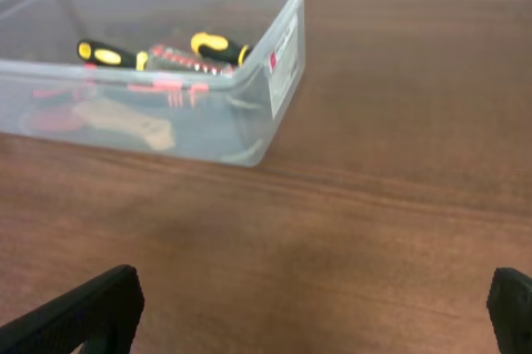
- fingertip-to-white label lateral offset: 3 cm left
- forward distance from fingertips along the gripper's axis to the white label: 24 cm
